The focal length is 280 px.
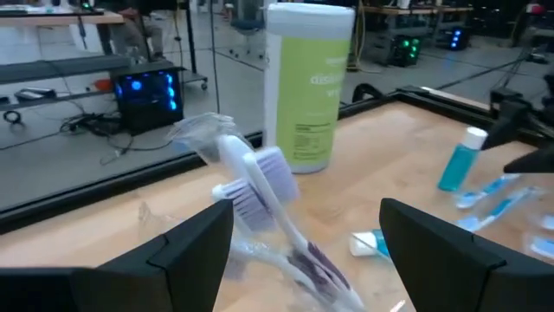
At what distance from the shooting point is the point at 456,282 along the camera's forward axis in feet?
0.220

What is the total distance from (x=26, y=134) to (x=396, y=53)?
4.800 m

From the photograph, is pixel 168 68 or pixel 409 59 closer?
pixel 168 68

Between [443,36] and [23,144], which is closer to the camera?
[23,144]

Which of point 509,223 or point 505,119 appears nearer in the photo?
point 509,223

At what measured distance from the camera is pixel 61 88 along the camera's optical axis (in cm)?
240.7

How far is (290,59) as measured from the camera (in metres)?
0.329

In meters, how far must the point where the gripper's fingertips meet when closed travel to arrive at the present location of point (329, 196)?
0.272

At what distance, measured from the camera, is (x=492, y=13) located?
15.653ft

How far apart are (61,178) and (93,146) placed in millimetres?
430

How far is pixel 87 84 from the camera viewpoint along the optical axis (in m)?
2.423

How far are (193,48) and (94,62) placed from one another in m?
1.463

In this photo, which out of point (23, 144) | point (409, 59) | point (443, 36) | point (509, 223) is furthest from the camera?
point (443, 36)

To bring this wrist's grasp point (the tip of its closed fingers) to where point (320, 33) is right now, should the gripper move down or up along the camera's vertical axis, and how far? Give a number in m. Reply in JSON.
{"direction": "up", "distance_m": 0.157}

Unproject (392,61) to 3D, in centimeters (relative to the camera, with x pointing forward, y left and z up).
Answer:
(457.4, -185.6, 160.0)

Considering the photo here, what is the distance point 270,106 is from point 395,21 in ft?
16.134

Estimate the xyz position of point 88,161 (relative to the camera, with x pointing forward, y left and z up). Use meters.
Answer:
(1.968, 1.348, -0.020)

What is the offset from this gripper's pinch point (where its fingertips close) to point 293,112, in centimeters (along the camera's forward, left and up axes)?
(25.2, -0.9, 7.9)

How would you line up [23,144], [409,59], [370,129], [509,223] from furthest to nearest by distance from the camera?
1. [409,59]
2. [23,144]
3. [370,129]
4. [509,223]

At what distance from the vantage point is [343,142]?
50.8cm

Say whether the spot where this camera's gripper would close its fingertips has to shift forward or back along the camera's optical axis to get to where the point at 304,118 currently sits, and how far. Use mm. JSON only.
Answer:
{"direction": "forward", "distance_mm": 254}

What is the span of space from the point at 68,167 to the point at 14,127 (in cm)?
98.5

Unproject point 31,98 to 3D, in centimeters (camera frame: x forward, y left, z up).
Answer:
(228.1, 203.5, 49.6)

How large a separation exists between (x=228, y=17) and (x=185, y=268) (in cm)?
553.6

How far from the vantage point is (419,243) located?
81 mm

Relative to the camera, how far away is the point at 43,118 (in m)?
2.527

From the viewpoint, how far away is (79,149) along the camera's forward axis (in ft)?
6.891
